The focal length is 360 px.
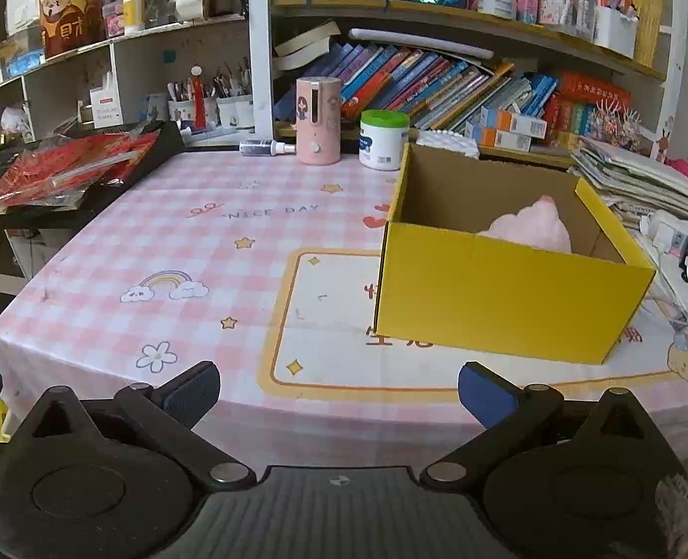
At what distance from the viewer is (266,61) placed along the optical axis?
0.64 meters

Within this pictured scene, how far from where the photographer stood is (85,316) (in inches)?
13.36

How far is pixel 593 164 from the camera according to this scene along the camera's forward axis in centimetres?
60.0

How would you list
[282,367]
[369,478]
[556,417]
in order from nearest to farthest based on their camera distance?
[369,478] → [556,417] → [282,367]

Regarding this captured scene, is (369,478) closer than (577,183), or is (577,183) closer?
(369,478)

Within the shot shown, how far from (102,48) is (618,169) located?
1247mm

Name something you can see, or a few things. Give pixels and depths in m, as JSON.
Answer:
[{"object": "yellow box", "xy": [508, 294], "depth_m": 0.280}]

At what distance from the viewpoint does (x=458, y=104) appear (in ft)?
2.42

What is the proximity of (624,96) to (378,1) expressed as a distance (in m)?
0.66

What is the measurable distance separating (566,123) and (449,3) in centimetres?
43.0

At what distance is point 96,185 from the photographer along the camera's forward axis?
0.55 m

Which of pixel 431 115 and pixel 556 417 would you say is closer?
pixel 556 417

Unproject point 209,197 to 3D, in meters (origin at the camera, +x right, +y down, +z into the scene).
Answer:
(-0.218, -0.133, 0.566)

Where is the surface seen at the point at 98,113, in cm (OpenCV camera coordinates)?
(-68.7, -46.7, 79.7)

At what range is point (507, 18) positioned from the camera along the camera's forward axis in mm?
548

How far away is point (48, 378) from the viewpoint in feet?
1.00

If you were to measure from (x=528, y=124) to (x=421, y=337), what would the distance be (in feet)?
2.09

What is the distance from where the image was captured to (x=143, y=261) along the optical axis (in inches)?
16.63
